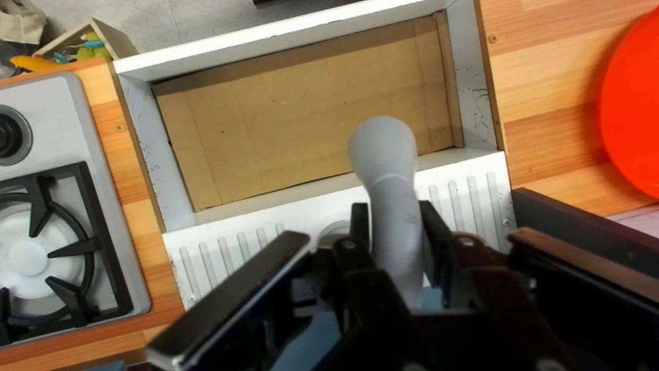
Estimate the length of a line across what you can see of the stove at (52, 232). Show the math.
Physical size ≈ 21.2 cm
Edge pixels: (16, 84), (76, 329)
Apparent size = √((76 - 16)² + (329 - 84)²) = 252 px
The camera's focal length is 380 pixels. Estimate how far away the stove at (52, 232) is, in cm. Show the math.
Depth = focal length · physical size / apparent size = 380 · 21.2 / 252 = 32.0 cm
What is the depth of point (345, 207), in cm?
35.3
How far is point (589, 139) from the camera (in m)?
0.346
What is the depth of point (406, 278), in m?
0.142
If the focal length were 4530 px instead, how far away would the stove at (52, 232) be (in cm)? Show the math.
Depth = focal length · physical size / apparent size = 4530 · 21.2 / 252 = 381.1 cm
